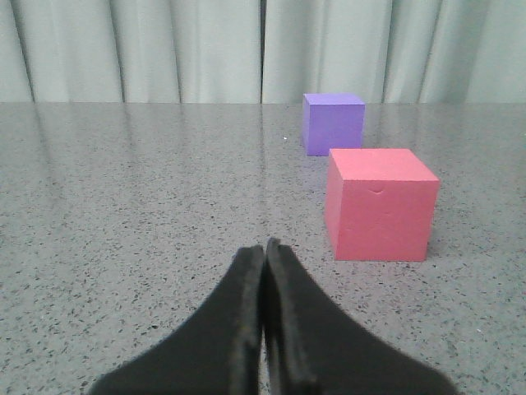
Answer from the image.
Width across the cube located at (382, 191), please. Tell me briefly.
The cube located at (382, 191): about 3.0 inches.

